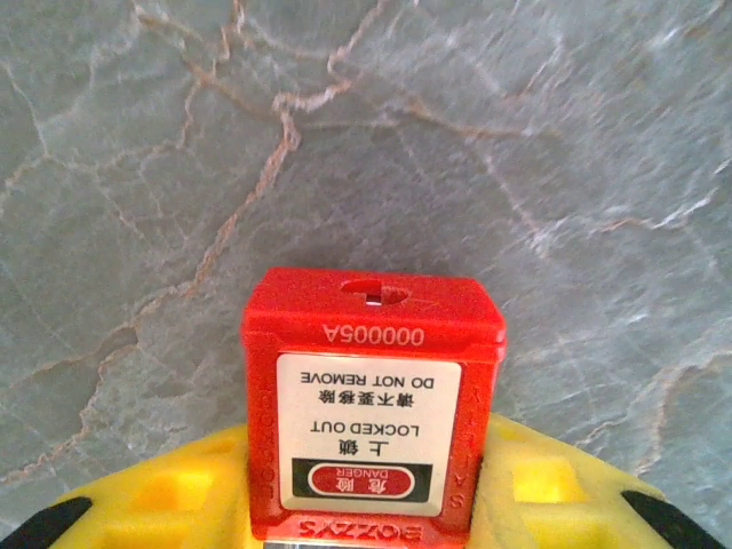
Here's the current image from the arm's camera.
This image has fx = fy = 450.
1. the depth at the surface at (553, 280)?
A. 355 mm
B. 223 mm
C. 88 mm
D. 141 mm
C.
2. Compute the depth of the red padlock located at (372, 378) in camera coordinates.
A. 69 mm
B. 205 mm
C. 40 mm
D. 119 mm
A.
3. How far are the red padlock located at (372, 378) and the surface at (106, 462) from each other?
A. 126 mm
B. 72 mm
B.
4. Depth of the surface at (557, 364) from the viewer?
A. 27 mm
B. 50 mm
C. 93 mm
C.
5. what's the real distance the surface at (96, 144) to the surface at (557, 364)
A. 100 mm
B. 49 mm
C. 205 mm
A.
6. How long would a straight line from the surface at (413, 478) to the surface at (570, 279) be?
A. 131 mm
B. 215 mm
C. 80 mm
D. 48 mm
D.
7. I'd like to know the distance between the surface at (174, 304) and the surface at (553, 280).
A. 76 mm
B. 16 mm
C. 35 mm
A.
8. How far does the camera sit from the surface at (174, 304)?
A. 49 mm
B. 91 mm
B.
